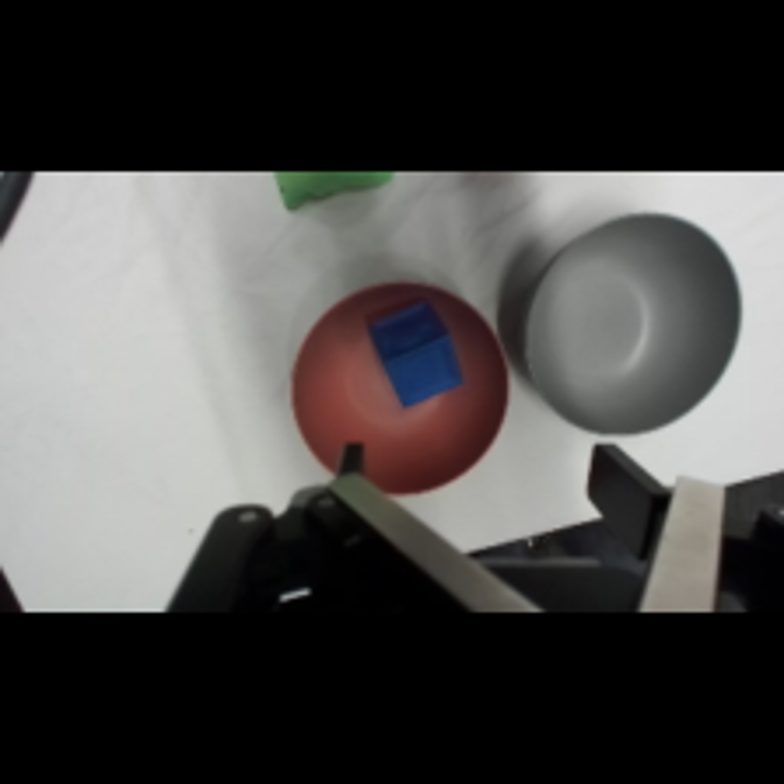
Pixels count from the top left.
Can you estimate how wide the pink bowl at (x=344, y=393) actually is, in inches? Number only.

6.8

